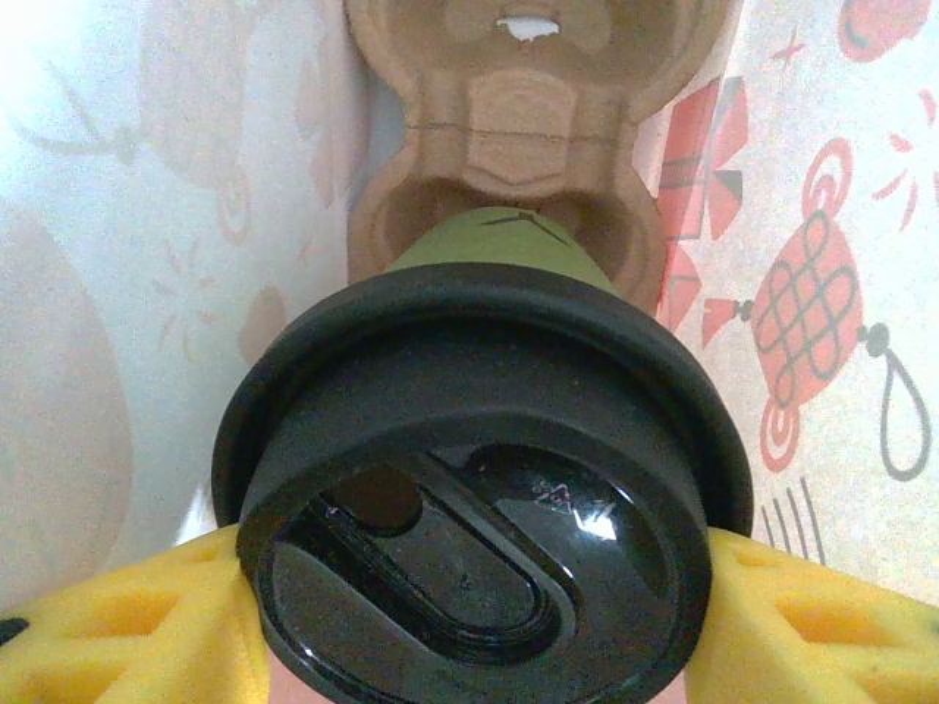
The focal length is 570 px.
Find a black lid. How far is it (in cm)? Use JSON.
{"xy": [552, 451], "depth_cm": 6.7}
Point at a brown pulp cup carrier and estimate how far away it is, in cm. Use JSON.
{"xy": [514, 123], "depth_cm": 17.3}
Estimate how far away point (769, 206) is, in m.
0.13
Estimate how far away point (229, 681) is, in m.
0.07
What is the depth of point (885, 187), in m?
0.09
